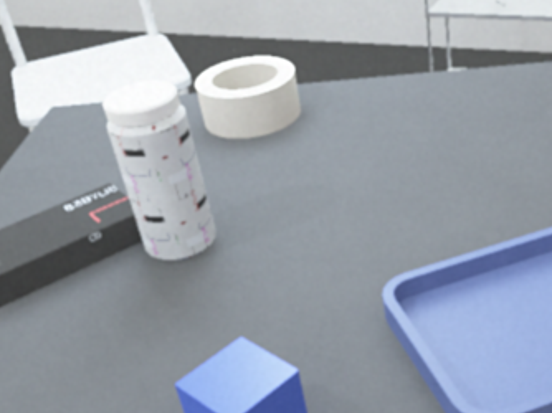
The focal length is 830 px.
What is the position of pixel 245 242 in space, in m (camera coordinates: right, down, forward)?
(-0.026, 0.032, 0.734)

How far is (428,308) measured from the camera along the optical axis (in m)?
0.607

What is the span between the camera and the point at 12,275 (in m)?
0.706

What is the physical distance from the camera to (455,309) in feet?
1.969

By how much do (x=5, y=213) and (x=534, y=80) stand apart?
58.2cm

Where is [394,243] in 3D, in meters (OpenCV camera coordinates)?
(0.100, 0.031, 0.693)

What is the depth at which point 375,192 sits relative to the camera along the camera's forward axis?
770 mm

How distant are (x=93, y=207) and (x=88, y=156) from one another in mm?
177

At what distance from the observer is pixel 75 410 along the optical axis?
58.5cm

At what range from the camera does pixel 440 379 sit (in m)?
0.517

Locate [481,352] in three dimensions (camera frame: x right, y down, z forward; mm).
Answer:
(142, 101, 556)

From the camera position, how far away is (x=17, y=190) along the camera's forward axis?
89.1 centimetres

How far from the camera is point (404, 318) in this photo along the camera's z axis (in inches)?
22.66

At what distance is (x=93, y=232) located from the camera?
734 mm
